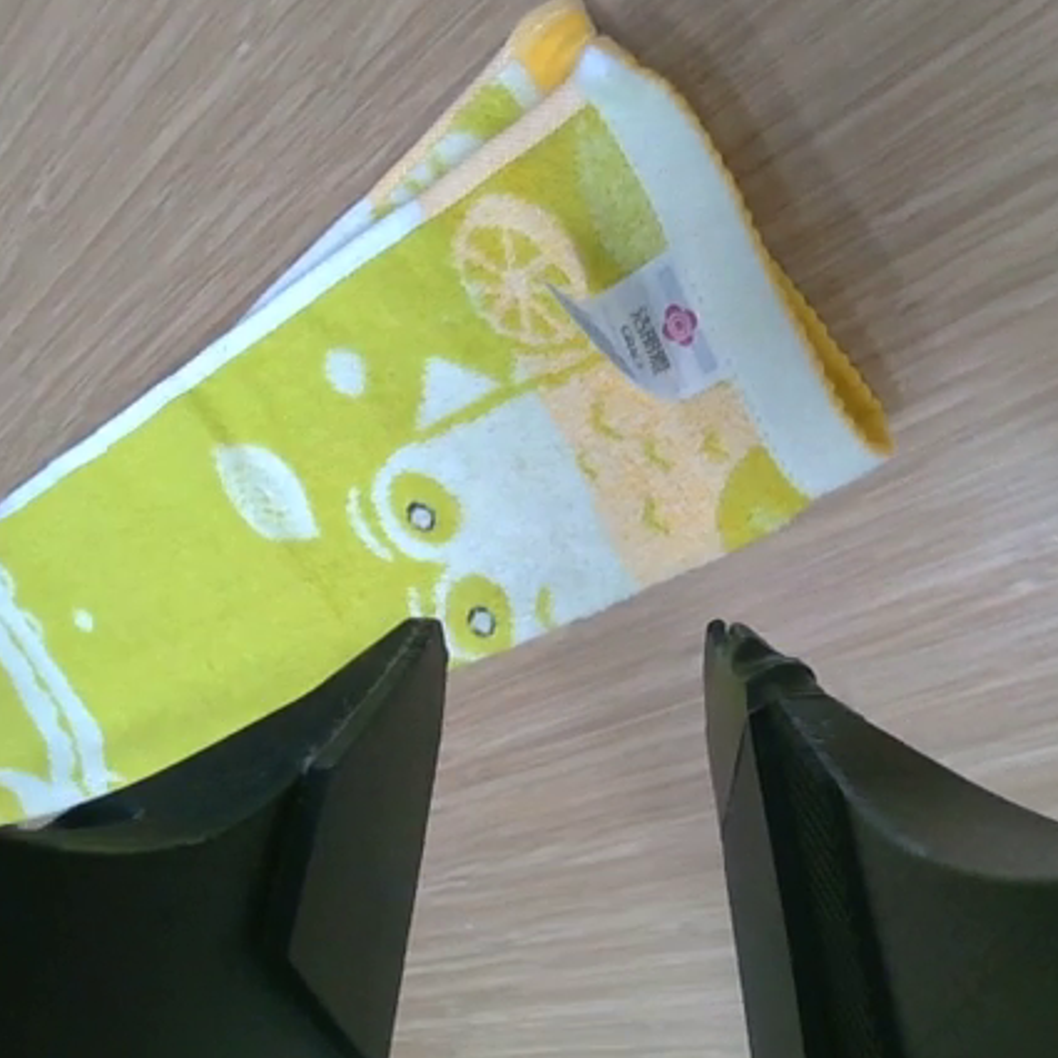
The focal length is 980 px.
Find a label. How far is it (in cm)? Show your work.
Pixel: (643, 322)
Endpoints: (615, 284), (675, 399)
Span in the image = √((675 − 615)² + (399 − 284)²) = 130 px
Actual span ≈ 2.9 cm
Distance from the camera = focal length × actual span / span in the image = 980 × 2.9 / 130 = 21.9 cm
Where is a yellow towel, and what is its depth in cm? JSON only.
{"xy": [538, 384], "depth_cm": 24.4}
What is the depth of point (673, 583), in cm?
26.2
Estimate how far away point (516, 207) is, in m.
0.22
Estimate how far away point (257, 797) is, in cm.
7.7
